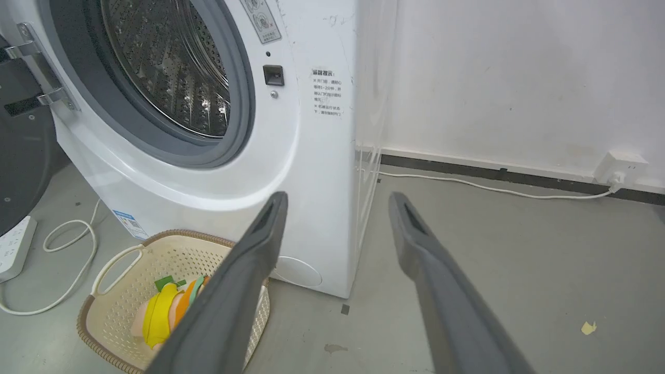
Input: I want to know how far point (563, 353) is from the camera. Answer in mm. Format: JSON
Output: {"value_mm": 501}
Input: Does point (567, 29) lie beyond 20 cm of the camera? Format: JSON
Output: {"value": true}
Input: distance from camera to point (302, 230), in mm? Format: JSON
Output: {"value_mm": 444}
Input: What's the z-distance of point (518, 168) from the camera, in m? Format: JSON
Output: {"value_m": 0.767}
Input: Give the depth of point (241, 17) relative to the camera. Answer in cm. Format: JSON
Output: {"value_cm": 27.2}
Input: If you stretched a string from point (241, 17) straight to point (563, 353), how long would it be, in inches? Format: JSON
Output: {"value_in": 31.7}
